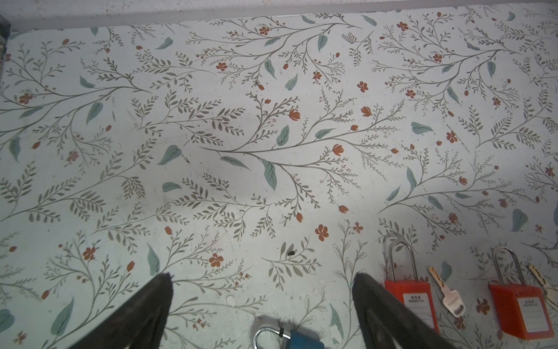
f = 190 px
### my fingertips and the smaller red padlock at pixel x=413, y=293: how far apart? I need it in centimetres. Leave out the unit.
20.7

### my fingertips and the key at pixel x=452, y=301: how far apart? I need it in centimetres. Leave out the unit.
26.9

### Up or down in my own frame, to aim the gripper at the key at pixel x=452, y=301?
down

